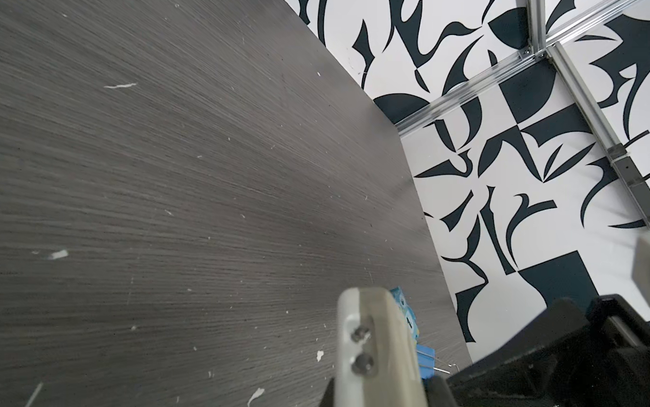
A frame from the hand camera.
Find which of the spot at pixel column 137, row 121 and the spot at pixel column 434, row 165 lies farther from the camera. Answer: spot at pixel column 434, row 165
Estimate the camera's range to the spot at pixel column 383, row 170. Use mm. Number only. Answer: 653
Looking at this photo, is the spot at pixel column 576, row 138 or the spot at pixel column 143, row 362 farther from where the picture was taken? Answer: spot at pixel column 576, row 138
